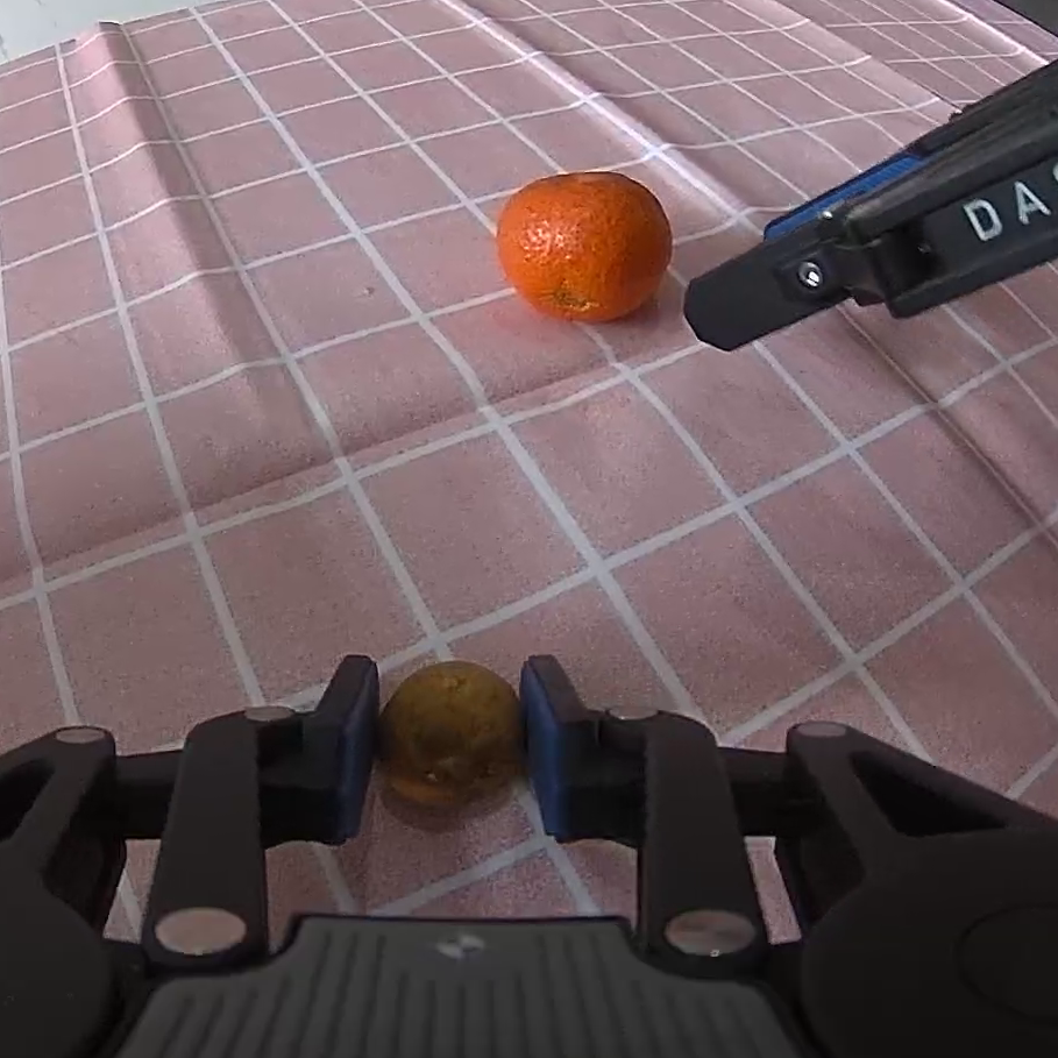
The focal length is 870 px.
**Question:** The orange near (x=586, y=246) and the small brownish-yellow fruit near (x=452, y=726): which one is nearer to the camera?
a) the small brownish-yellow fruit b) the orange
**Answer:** a

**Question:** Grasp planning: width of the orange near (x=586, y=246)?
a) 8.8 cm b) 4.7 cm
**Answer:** b

